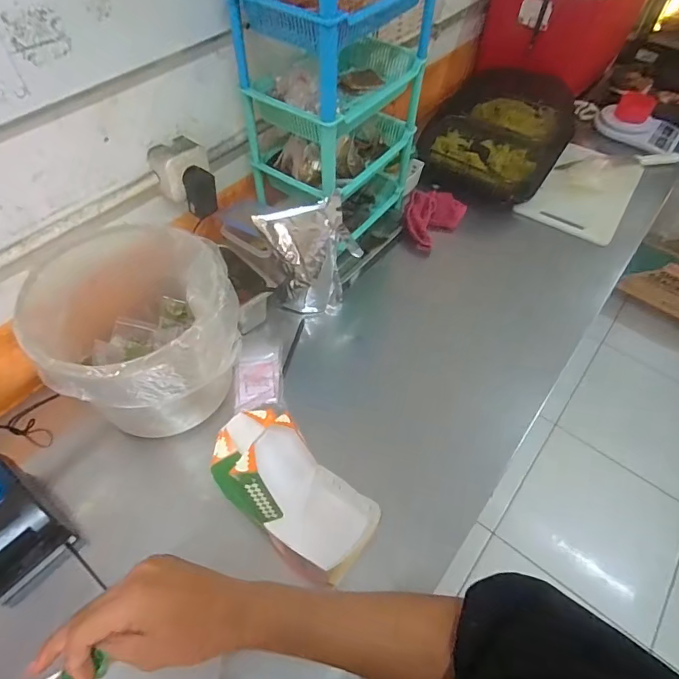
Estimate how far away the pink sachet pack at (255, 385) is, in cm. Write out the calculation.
Edge pixels: (256, 354), (256, 409)
Physical size ~ 9.2 cm
Size in the image = 409 - 354 = 55 px
Focal length ~ 450 px
Distance = focal length * physical size / size in the image = 450 * 9.2 / 55 = 75.3 cm
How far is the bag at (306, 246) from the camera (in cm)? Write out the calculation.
Edge pixels: (296, 206), (334, 311)
Physical size ~ 21.1 cm
Size in the image = sqrt((334 - 296)**2 + (311 - 206)**2) = 112 px
Distance = focal length * physical size / size in the image = 450 * 21.1 / 112 = 84.8 cm
